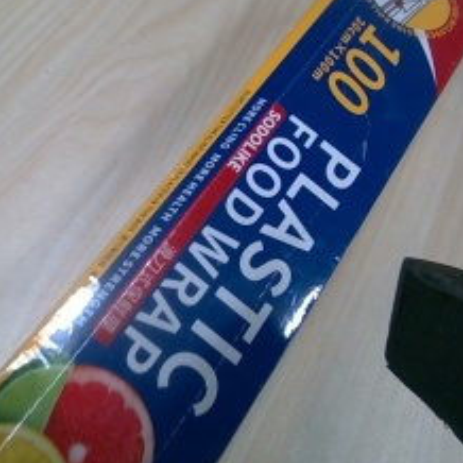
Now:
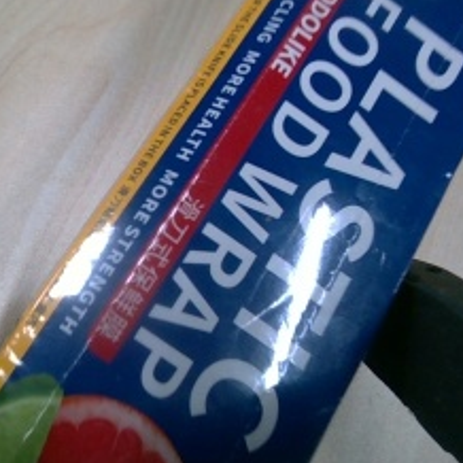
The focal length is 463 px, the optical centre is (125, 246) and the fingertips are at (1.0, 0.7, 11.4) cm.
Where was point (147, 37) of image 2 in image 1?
[150, 133]
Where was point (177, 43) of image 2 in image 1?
[171, 138]
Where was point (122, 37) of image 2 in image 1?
[130, 130]
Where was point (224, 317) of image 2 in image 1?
[185, 324]
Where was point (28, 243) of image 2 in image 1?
[45, 279]
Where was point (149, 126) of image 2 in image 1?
[145, 197]
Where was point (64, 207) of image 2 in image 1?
[75, 254]
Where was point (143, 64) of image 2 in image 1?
[145, 151]
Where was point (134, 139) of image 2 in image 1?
[134, 205]
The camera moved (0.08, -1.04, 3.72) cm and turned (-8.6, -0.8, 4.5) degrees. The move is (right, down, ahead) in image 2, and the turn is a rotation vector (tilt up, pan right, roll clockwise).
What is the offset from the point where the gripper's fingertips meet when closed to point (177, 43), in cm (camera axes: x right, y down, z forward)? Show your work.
In image 1: (171, 138)
Lens distortion: small
Corrected for the turn = (171, 138) rotated by (8.6, 0.8, -4.5) degrees = (168, 58)
Disparity in y = 58 - 43 = 15 px
Pixels from centre = 58 - 246 = -188 px
Depth = (focal length * move down - pixels from centre * move ahead) / disparity = (463 * (-1.04) - (-188) * 3.72) / 15 = (-481.52 - (-699.36)) / 15 = 217.84 / 15 = 14.5 cm
Right of the camera = (x - centre x) * depth / focal length = (177 - 125) * 14.5 / 463 = 1.6 cm
Down from the camera = (y - centre y) * depth / focal length = (43 - 246) * 14.5 / 463 = -6.4 cm
From the fingertips = (right, down, depth) - fingertips = (1.6, -6.4, 14.5) - (1.0, 0.7, 11.4) = (0.6, -7.1, 3.1) cm
Between the fingers? no
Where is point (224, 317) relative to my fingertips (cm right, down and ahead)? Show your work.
In image 1: (185, 324)
Lens distortion: small
Corrected for the turn = (185, 324) rotated by (8.6, 0.8, -4.5) degrees = (194, 249)
Disparity in y = 249 - 317 = -68 px
Pixels from centre = 249 - 246 = 3 px
Depth = (focal length * move down - pixels from centre * move ahead) / disparity = (463 * (-1.04) - 3 * 3.72) / (-68) = (-481.52 - 11.16) / (-68) = -492.68 / (-68) = 7.2 cm
Right of the camera = (x - centre x) * depth / focal length = (224 - 125) * 7.2 / 463 = 1.5 cm
Down from the camera = (y - centre y) * depth / focal length = (317 - 246) * 7.2 / 463 = 1.1 cm
From the fingertips = (right, down, depth) - fingertips = (1.5, 1.1, 7.2) - (1.0, 0.7, 11.4) = (0.5, 0.4, -4.2) cm
Between the fingers? maybe
